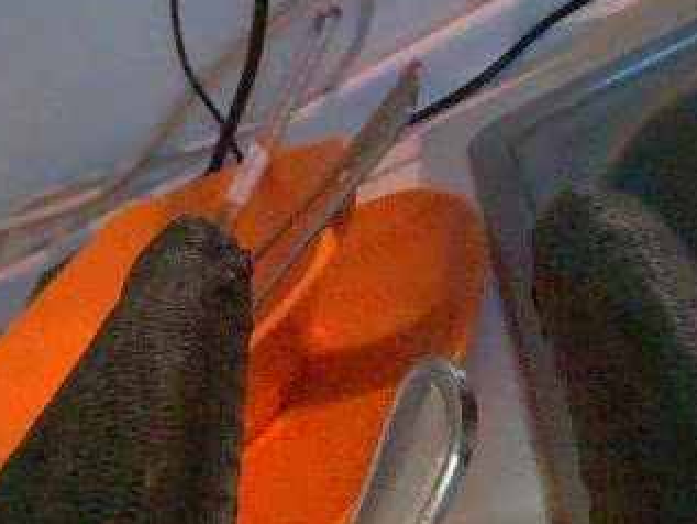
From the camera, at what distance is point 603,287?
3.27 inches

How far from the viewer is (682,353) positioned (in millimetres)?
71

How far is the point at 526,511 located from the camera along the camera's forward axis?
23.2 centimetres

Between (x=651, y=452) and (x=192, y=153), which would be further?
(x=192, y=153)

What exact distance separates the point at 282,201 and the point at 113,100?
0.168 m

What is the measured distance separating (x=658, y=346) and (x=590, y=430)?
0.63 inches

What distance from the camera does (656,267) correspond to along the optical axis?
3.16 inches

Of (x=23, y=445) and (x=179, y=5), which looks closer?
(x=23, y=445)

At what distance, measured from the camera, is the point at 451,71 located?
1.500 feet

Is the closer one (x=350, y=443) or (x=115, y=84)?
(x=350, y=443)

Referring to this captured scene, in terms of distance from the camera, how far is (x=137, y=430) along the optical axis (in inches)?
2.70

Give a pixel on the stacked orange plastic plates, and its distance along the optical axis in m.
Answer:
(370, 304), 0.338 m

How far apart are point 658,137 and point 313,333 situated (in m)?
0.161

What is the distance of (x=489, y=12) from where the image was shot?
44.7 centimetres

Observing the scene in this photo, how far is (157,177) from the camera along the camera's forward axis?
47.3cm

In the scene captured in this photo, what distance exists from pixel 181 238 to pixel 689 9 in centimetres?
37.0

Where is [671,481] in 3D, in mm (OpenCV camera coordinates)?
(25, 17, 70)

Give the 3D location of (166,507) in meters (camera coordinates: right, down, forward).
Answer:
(-0.014, 0.018, 0.066)
